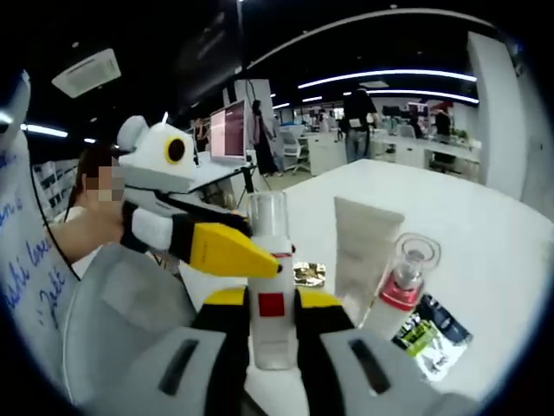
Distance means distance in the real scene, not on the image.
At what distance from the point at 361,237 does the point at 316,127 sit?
484.0cm

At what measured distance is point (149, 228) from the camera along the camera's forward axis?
9.1cm

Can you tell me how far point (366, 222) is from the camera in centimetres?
12.4

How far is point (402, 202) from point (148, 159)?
631 mm

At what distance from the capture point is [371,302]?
121mm

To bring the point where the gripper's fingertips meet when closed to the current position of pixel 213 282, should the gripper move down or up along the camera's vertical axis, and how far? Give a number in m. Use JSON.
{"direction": "down", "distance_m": 0.090}

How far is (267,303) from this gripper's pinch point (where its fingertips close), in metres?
0.036

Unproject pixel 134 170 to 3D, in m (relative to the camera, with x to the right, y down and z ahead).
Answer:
(-0.115, -0.030, 0.113)

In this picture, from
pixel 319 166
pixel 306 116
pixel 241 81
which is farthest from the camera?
pixel 306 116

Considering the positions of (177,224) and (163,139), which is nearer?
(177,224)

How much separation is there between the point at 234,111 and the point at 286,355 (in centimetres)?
71.5

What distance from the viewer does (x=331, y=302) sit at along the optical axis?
82 mm

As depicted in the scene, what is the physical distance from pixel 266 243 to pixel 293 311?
4.5 cm

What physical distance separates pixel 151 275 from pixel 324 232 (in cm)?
38.2

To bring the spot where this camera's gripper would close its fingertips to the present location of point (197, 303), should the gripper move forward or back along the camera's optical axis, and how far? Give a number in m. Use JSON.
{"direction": "forward", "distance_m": 0.140}

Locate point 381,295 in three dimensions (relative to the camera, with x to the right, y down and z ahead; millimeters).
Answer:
(86, 71, 117)

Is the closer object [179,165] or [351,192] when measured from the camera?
[179,165]

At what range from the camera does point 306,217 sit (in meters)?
0.505

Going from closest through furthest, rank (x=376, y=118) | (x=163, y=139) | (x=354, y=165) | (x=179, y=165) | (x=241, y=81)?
(x=163, y=139)
(x=179, y=165)
(x=354, y=165)
(x=376, y=118)
(x=241, y=81)

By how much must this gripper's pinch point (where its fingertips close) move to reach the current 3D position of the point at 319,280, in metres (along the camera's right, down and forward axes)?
(0.065, 0.071, 0.162)

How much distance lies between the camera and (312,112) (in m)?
4.399

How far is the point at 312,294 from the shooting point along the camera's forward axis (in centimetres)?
9.2

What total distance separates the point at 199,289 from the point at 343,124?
2.440m

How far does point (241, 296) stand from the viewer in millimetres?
90

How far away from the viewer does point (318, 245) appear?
1.249 ft

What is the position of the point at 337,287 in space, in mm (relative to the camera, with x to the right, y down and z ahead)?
(64, 82, 167)
